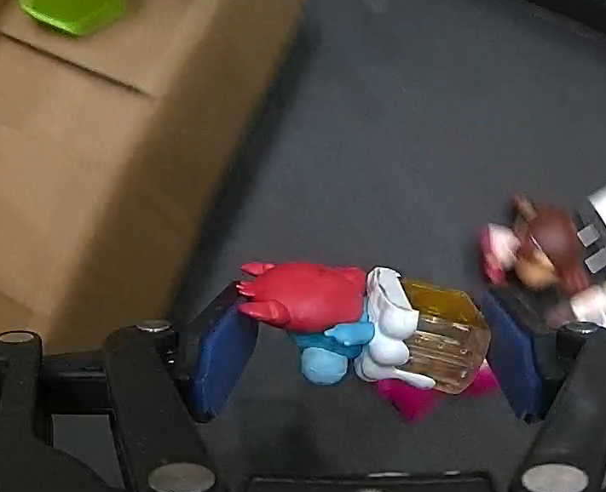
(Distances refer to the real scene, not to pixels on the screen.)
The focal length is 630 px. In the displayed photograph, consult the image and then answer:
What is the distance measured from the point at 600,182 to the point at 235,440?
0.21 m

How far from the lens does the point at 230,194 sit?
29.5cm

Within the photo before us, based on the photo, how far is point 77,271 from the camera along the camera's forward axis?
18.7 centimetres

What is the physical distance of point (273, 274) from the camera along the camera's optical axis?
129 millimetres

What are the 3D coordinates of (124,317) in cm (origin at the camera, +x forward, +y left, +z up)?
(22.5, 6.5, -2.7)

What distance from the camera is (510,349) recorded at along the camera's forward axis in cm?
11.1

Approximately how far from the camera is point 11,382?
81mm

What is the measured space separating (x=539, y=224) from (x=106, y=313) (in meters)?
0.18

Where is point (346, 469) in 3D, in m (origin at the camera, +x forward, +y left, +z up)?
(0.268, -0.017, -0.099)

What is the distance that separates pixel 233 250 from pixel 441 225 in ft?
0.31

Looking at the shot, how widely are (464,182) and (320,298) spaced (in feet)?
0.61

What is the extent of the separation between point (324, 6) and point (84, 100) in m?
0.13

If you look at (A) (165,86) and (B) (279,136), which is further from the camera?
(B) (279,136)

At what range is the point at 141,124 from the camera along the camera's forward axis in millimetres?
193

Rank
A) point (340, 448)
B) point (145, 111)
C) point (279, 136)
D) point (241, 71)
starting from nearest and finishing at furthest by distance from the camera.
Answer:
point (145, 111) → point (241, 71) → point (340, 448) → point (279, 136)

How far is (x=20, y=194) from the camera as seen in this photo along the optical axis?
0.28m

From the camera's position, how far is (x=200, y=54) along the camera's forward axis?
0.21 metres

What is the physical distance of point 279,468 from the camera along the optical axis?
0.27 metres

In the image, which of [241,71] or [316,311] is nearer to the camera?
[316,311]

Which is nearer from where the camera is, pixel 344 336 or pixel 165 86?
pixel 344 336

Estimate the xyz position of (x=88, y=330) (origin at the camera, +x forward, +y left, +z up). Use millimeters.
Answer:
(203, 72, -30)

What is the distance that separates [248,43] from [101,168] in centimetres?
9.5

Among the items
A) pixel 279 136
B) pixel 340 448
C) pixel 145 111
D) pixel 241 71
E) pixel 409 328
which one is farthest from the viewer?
pixel 279 136
